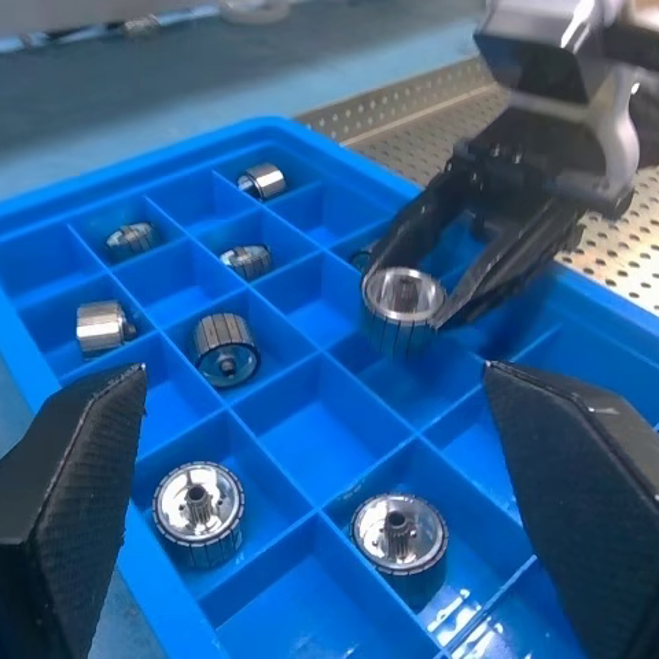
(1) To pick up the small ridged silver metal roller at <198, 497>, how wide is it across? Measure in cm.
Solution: 3.3
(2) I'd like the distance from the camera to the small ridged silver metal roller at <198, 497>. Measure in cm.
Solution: 20.4
